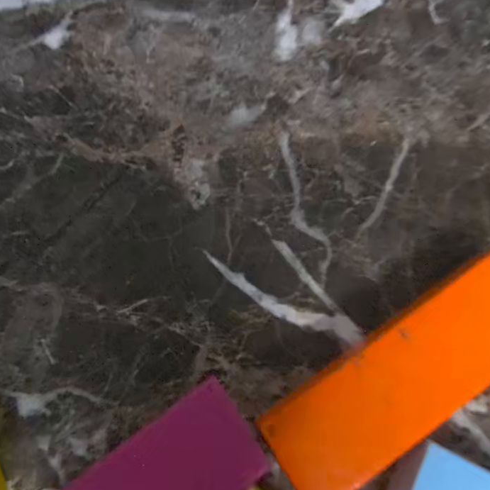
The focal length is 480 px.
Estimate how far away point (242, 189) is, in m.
0.156
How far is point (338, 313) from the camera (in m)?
0.152
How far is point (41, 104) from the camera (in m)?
0.155
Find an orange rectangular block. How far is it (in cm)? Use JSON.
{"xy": [347, 424], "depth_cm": 13.4}
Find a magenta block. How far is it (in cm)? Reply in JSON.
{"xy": [191, 462], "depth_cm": 13.1}
